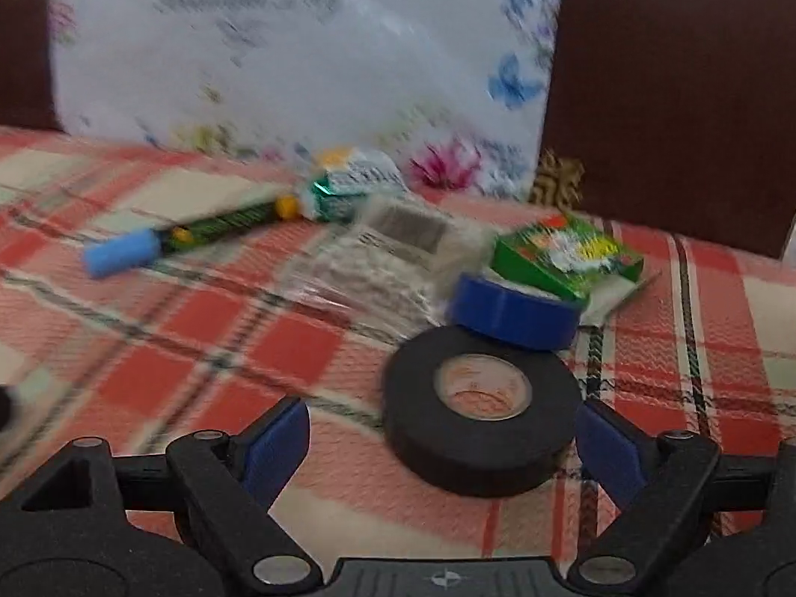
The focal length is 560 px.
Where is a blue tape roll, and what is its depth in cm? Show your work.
Position in the image: (509, 311)
Opposite edges: (452, 299), (574, 334)
Size in pixels = sqrt((574 - 452)^2 + (334 - 299)^2) = 127 px
Actual size: about 5.2 cm
Depth = focal length * actual size / size in pixels = 560 * 5.2 / 127 = 22.9 cm
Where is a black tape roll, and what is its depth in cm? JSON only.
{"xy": [481, 432], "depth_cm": 17.6}
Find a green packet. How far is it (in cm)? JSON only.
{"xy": [562, 256], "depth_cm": 26.8}
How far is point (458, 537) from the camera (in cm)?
15.5
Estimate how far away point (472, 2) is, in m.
0.326
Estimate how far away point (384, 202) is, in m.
0.278
